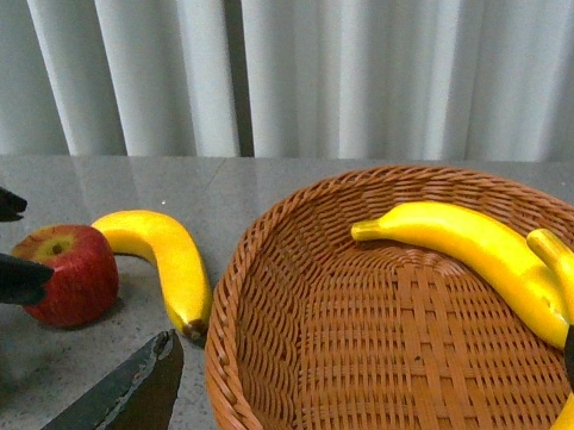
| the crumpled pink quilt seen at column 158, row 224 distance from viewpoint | not in frame |
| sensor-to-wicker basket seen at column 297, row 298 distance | 33.6 cm |
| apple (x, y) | column 72, row 275 |
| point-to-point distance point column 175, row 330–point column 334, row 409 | 13.4 cm |
